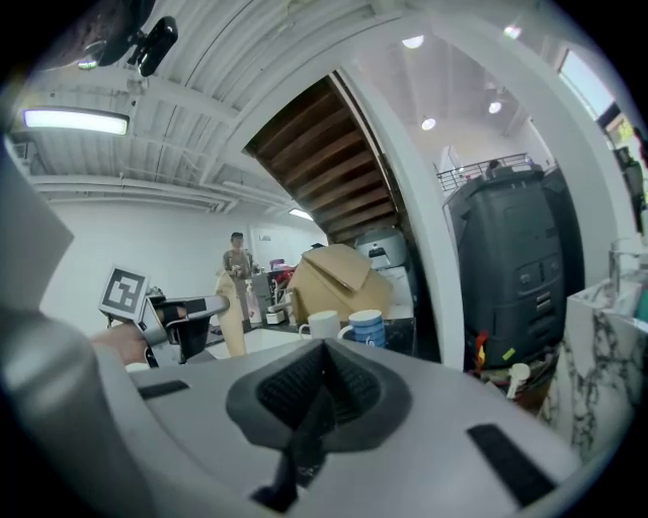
viewer distance to the spot at (317, 132): 5 feet.
the spot at (248, 246) camera depth: 9 feet.
distance from camera to the spot at (355, 158): 5 feet.
the spot at (437, 205) → the spot at (185, 236) length: 10 feet.
depth order the spot at (223, 210) vs the spot at (185, 236) - farther: The spot at (223, 210).
camera range to the spot at (199, 193): 6 feet.
